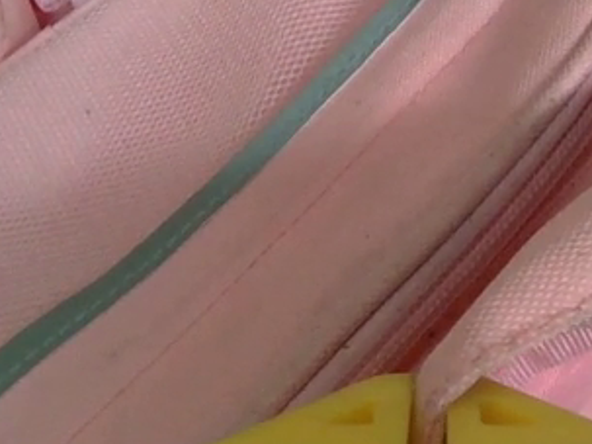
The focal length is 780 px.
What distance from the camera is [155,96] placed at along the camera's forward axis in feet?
0.668

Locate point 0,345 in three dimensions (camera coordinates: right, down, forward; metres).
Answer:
(-0.067, 0.028, 0.194)

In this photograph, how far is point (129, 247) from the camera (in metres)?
0.194

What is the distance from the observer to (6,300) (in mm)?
198

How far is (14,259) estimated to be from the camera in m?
0.201

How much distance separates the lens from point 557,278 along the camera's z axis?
0.277 feet

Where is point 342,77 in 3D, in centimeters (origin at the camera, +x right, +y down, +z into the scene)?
(1.1, -3.3, 17.5)

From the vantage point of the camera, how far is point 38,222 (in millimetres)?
203

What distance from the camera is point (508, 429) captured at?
76 millimetres

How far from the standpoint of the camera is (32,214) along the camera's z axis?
8.04 inches

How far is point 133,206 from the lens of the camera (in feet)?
0.647

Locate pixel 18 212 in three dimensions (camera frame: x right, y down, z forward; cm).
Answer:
(-6.8, -0.3, 20.5)
